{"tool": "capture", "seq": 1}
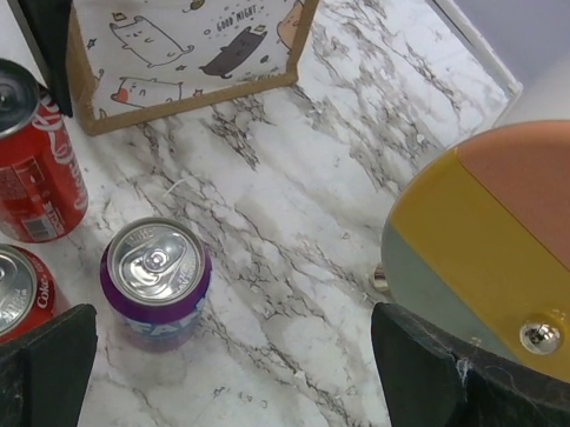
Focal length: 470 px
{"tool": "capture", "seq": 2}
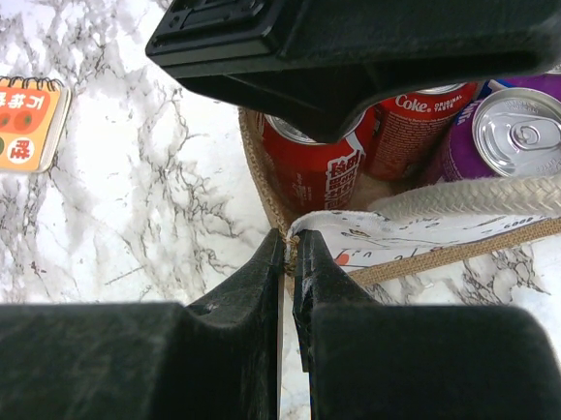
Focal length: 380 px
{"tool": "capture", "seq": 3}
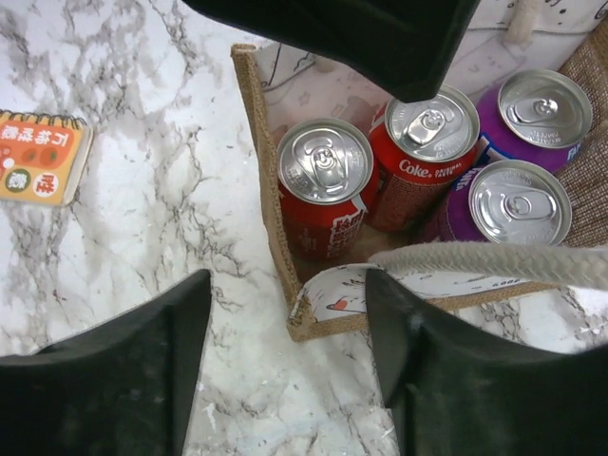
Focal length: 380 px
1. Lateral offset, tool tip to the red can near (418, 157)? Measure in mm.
70 millimetres to the right
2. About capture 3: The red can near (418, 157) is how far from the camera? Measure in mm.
Approximately 205 millimetres
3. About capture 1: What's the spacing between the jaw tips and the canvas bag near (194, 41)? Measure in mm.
Approximately 286 millimetres
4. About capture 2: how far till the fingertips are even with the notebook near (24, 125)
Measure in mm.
Approximately 162 millimetres
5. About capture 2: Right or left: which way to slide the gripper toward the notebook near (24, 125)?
Left
